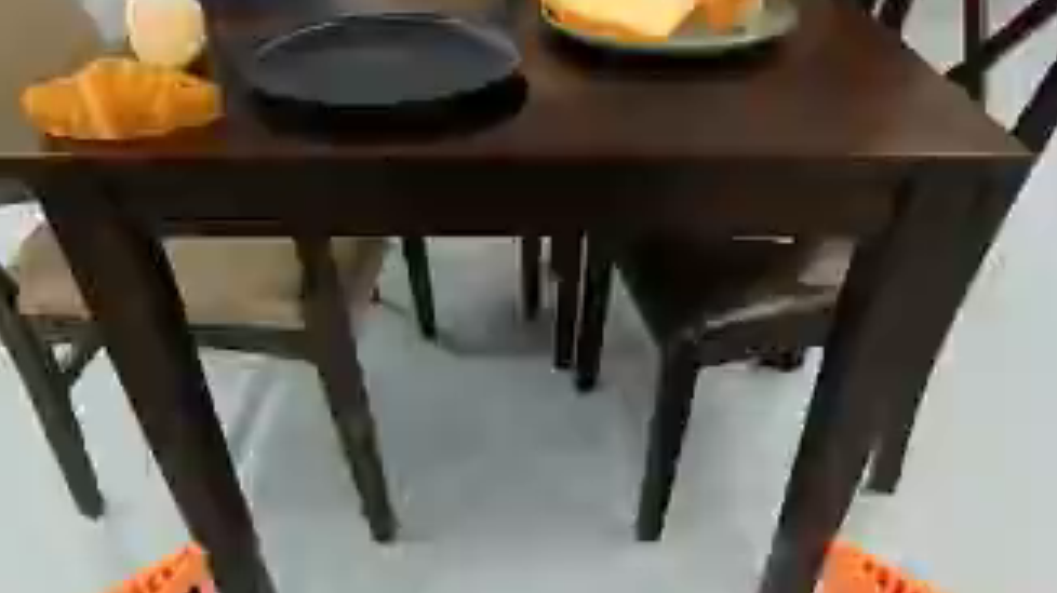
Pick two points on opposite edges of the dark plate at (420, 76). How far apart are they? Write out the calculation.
Actual size ~ 23.6 cm
Edges: (244, 76), (520, 76)
Apparent size = 520 - 244 = 276 px
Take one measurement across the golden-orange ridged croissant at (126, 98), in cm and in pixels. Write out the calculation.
Actual size ~ 14.4 cm
Edges: (24, 98), (218, 98)
Apparent size = 218 - 24 = 194 px
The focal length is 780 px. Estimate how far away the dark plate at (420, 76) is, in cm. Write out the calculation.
Distance from the camera = focal length * actual size / apparent size = 780 * 23.6 / 276 = 66.7 cm
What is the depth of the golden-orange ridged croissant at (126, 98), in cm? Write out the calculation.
Distance from the camera = focal length * actual size / apparent size = 780 * 14.4 / 194 = 57.9 cm
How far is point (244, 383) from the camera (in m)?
1.519
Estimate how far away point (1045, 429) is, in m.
1.400
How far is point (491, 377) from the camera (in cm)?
152.5
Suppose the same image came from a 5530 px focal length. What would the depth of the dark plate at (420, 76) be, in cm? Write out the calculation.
Distance from the camera = focal length * actual size / apparent size = 5530 * 23.6 / 276 = 472.9 cm
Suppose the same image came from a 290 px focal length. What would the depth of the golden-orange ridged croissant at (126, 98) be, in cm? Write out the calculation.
Distance from the camera = focal length * actual size / apparent size = 290 * 14.4 / 194 = 21.5 cm
